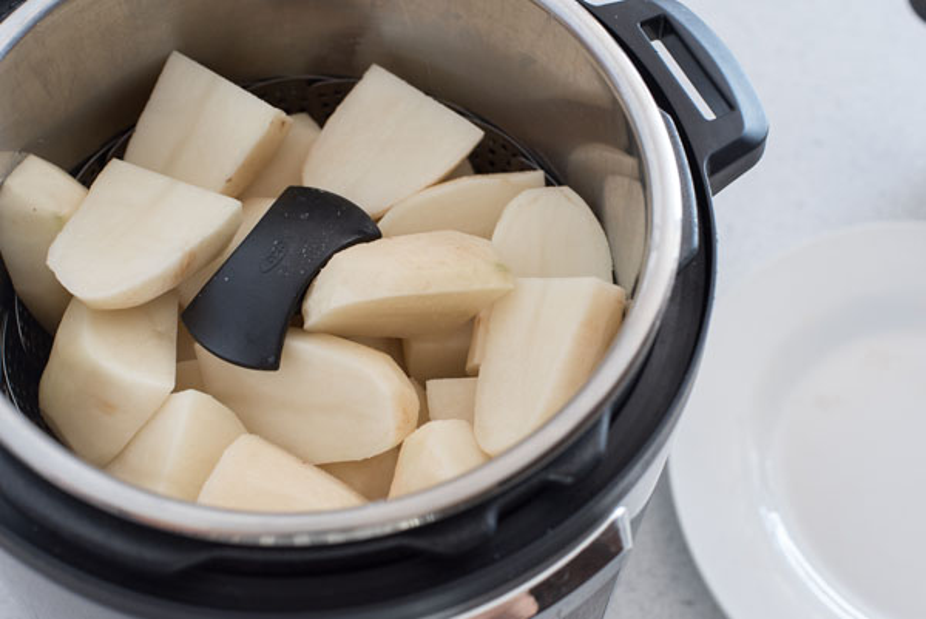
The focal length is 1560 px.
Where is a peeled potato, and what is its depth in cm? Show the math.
Pixel: (320, 397)
Opposite edges: (202, 378), (417, 412)
Apparent span = √((417 - 202)² + (412 - 378)²) = 218 px
True span ≈ 7.6 cm
Distance from the camera = focal length × true span / apparent span = 1560 × 7.6 / 218 = 54.4 cm
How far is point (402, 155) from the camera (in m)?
0.601
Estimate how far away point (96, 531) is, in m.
0.470
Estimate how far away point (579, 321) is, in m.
0.530
